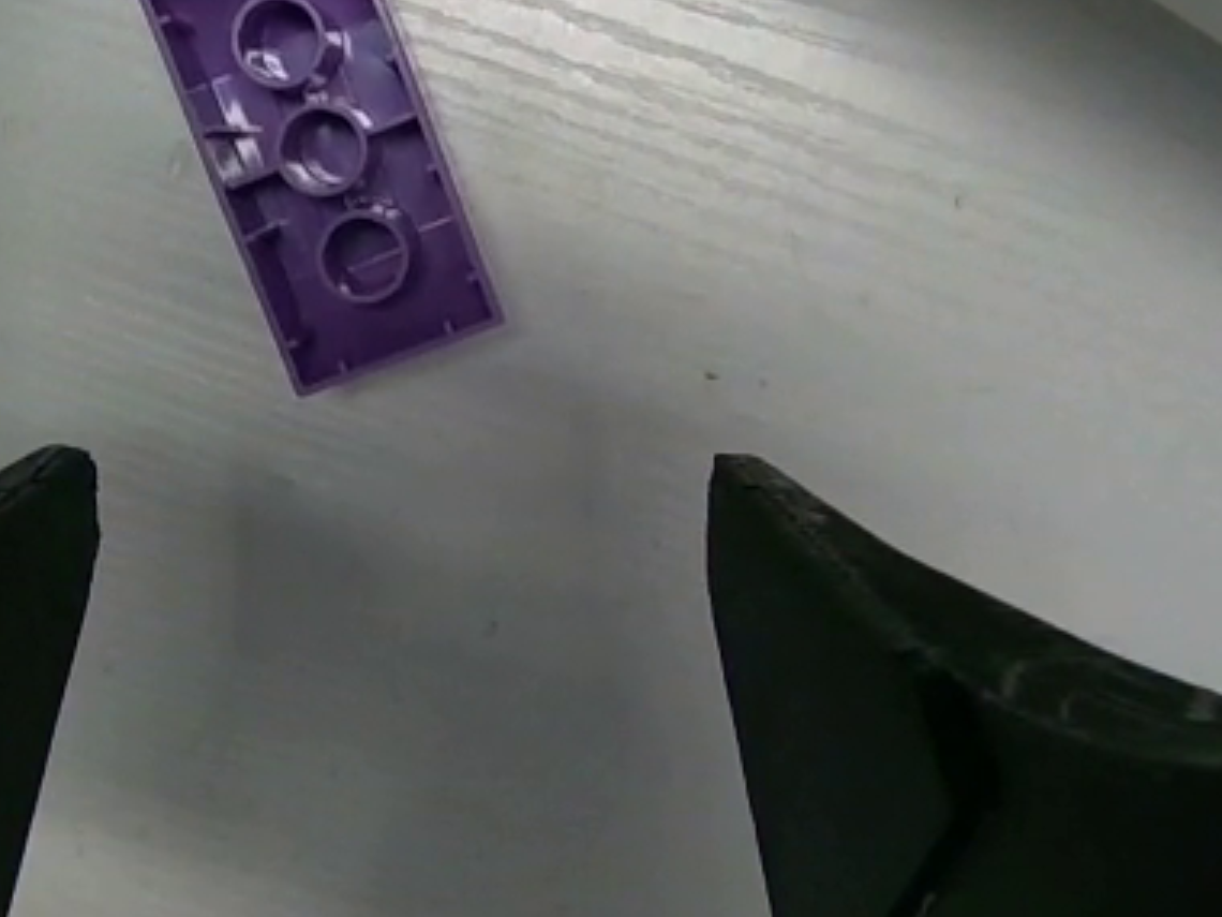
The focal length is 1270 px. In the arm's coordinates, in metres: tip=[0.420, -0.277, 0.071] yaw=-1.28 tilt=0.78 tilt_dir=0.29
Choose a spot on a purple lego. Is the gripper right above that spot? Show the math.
Purple lego: pixel (281, 43)
Going straight down, the gripper lands at: (407, 406)
Error right in the picture ≈ -0.017 m
Error up in the picture ≈ 0.055 m
Picture right, in the arm's axes = (cos(yaw), sin(yaw)) = (cos(-1.28), sin(-1.28)) = (0.287, -0.958)
Picture up, in the arm's axes = (-sin(yaw), cos(yaw)) = (0.958, 0.287)
Move = error right · picture right + error up · picture up = -0.017 · (0.287, -0.958) + 0.055 · (0.958, 0.287) = (0.048, 0.032) m
Target = tip + move = (0.420, -0.277) + (0.048, 0.032) = (0.468, -0.245) m
Distance to move = √(0.048² + 0.032²) = 0.058 m
Lined up (within 0.02 m)? 0.058 ≥ 0.02, so no
